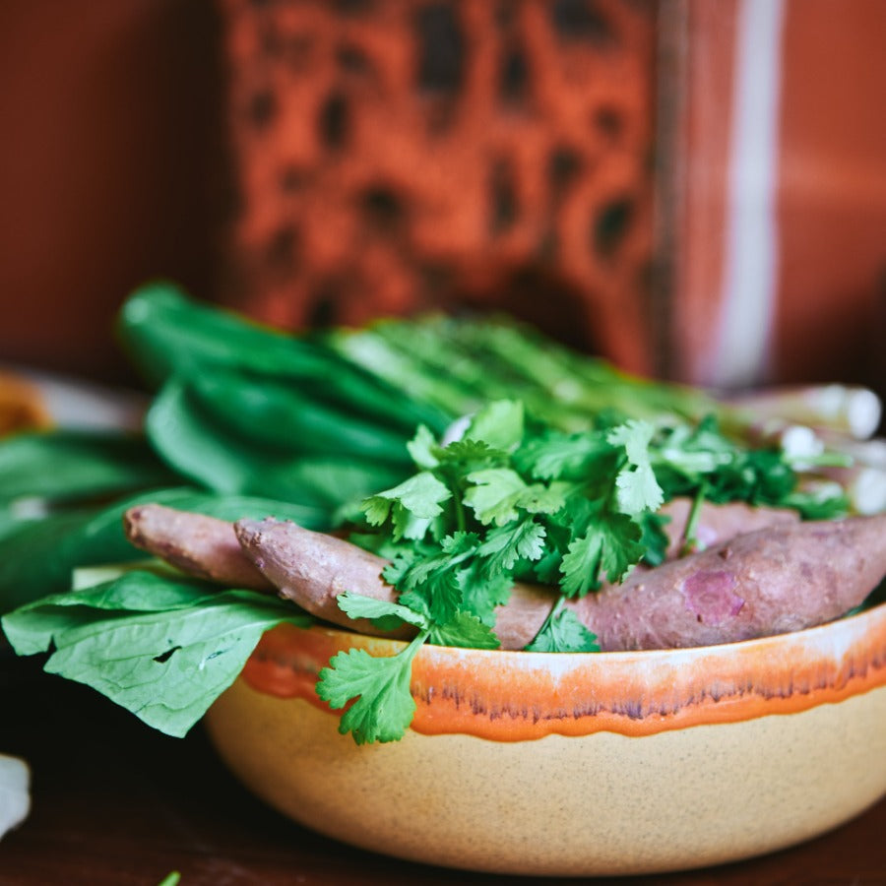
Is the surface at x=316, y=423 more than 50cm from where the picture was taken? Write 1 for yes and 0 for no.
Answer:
1
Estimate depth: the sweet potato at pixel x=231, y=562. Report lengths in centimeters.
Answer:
49.8cm.
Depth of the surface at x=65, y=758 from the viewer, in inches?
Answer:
Close to 22.8in.
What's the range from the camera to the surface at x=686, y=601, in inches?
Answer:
Approximately 18.8in.
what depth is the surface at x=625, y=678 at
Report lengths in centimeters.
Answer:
It's about 46.1cm away.
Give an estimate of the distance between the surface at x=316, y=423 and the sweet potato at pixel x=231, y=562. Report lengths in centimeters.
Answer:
14.6cm
